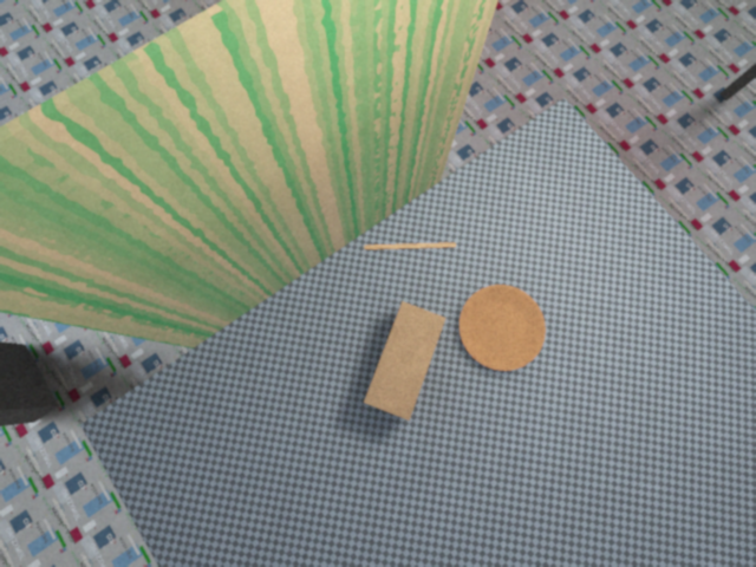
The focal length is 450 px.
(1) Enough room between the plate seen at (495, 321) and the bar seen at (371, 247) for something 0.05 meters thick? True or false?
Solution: True.
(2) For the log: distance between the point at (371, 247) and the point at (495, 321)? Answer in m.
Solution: 0.28
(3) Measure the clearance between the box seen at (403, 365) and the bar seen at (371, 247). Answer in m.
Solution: 0.12
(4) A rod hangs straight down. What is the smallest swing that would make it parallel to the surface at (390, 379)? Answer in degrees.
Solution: 90
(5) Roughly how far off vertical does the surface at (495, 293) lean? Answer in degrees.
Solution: 66
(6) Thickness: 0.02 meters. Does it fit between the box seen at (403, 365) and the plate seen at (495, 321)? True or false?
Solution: True.
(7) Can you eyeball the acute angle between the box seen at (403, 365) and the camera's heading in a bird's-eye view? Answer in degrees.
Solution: 20
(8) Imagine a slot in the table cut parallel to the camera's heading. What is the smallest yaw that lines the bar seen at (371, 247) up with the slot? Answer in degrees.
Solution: 87
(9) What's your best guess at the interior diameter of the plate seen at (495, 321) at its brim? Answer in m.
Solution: 0.15
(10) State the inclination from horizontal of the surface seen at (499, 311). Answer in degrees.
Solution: 0
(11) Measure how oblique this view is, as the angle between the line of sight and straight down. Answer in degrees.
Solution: 12
